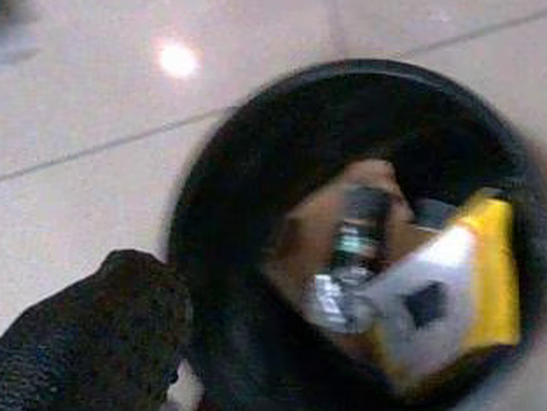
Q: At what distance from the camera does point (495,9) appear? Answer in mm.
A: 683mm
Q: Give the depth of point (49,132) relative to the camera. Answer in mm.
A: 867mm
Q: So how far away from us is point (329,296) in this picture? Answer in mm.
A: 593mm
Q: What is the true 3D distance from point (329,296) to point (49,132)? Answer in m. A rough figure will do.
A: 0.44m
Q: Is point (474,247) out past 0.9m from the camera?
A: no
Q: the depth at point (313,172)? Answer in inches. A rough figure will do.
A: 25in
